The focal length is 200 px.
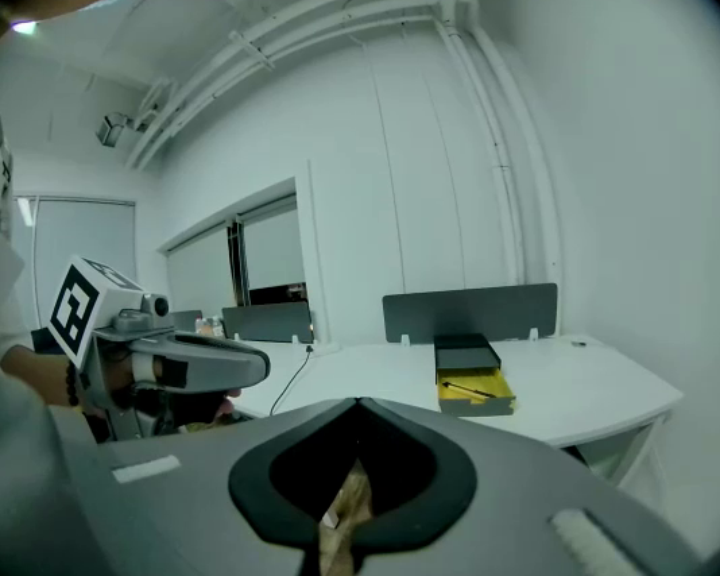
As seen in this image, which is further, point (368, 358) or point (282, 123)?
point (282, 123)

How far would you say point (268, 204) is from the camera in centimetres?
143.0

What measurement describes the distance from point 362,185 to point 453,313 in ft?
2.645

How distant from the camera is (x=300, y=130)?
3.732 feet

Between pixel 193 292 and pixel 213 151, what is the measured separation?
139.8 cm

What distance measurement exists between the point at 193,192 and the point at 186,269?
81.9 cm

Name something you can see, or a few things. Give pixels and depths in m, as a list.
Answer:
- box [476,389]: 0.515 m

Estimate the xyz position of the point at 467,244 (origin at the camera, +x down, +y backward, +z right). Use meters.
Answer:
(-0.214, -0.920, 0.519)

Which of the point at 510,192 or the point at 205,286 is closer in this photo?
the point at 510,192

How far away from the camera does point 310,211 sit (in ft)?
3.729

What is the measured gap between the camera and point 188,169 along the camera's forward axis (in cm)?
156.4

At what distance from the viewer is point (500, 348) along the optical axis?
0.737m

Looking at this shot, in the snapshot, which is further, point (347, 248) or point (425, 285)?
point (347, 248)

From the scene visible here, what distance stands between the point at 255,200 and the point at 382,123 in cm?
99.9

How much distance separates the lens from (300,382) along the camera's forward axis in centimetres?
69.1

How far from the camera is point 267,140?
122.2 centimetres

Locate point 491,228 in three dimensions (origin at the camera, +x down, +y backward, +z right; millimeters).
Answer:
(-293, -876, 633)

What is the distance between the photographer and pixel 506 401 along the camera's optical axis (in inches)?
15.23
